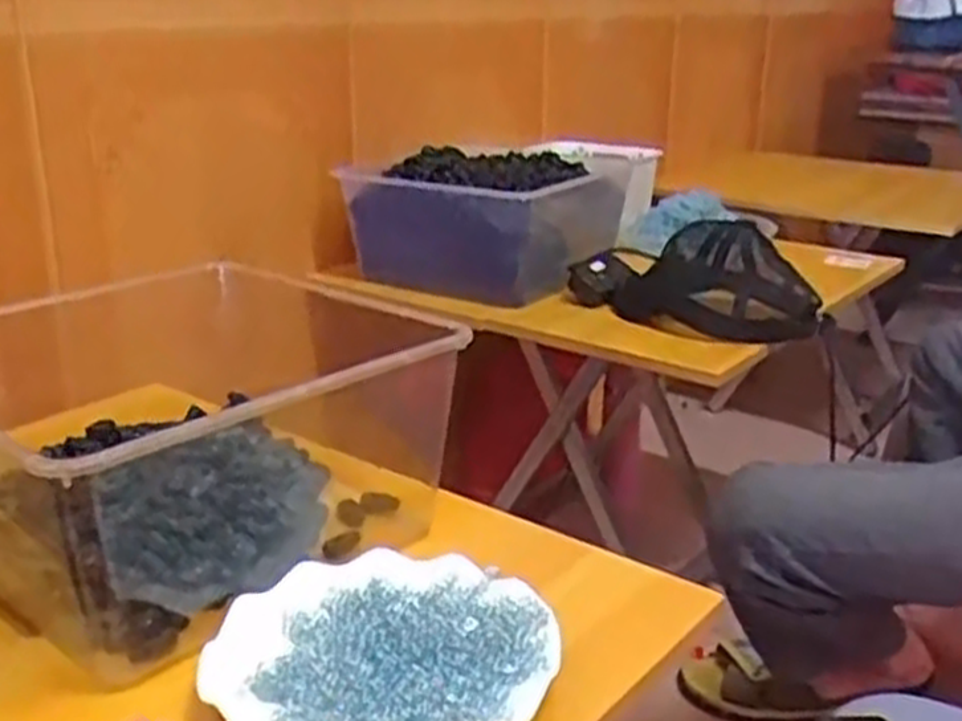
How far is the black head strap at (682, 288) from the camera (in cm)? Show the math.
Endpoints: (568, 288), (813, 288)
True size ~ 28.0 cm
Size in the image = 813 - 568 = 245 px
Focal length ~ 1020 px
Distance from the camera = focal length * true size / size in the image = 1020 * 28.0 / 245 = 116.6 cm
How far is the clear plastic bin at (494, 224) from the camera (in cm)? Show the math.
Endpoints: (350, 232), (652, 196)
True size ~ 38.8 cm
Size in the image = sqrt((652 - 350)**2 + (232 - 196)**2) = 304 px
Distance from the camera = focal length * true size / size in the image = 1020 * 38.8 / 304 = 130.2 cm
